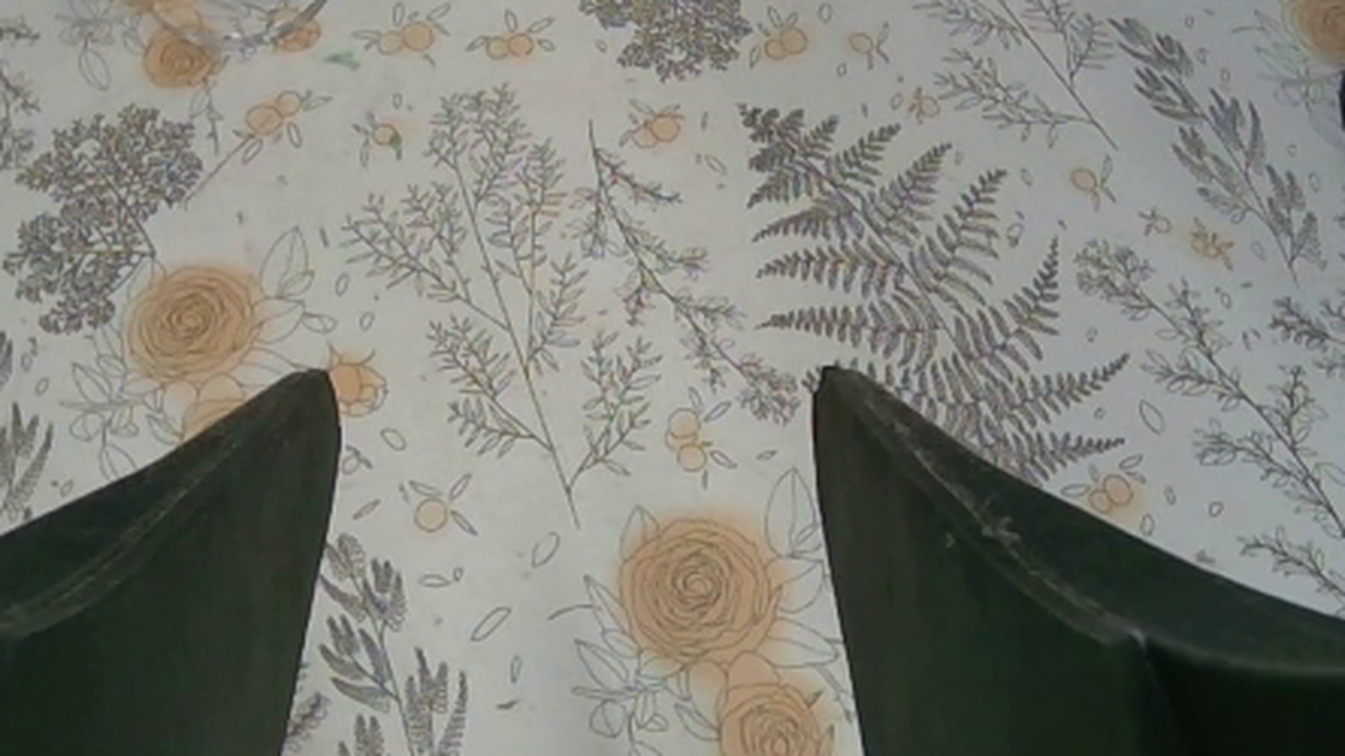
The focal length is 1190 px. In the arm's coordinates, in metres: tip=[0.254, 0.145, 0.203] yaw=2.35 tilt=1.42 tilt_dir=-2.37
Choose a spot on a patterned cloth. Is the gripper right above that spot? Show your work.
Patterned cloth: at (654, 125)
Spot straight below the gripper: (569, 696)
Offset right in the picture ≈ 0.027 m
Offset up in the picture ≈ 0.183 m
Picture right, in the arm's axes = (cos(yaw), sin(yaw)) = (cos(2.35), sin(2.35)) = (-0.703, 0.711)
Picture up, in the arm's axes = (-sin(yaw), cos(yaw)) = (-0.711, -0.703)
Move = offset right × picture right + offset up × picture up = 0.027 × (-0.703, 0.711) + 0.183 × (-0.711, -0.703) = (-0.149, -0.109) m
New position = tip + move = (0.254, 0.145) + (-0.149, -0.109) = (0.105, 0.036) m
Distance to move = √((-0.149)² + (-0.109)²) = 0.185 m
Lined up (within 0.02 m)? 0.185 ≥ 0.02, so no
